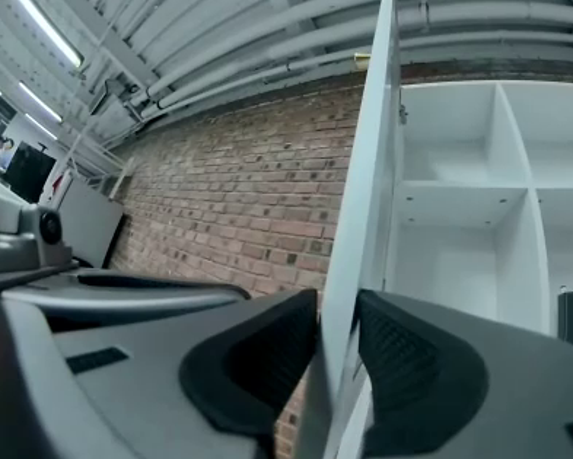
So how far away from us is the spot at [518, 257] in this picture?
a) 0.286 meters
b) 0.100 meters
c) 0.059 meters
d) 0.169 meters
a
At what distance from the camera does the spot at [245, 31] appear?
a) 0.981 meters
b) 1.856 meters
a
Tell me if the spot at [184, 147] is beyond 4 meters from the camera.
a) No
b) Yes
a
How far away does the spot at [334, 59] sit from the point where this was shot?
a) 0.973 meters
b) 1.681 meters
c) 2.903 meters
a
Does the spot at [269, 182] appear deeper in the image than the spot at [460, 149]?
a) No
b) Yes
b
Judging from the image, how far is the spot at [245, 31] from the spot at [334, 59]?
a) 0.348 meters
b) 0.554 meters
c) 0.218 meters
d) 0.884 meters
b
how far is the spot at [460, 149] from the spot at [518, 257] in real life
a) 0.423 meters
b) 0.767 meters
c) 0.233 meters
a
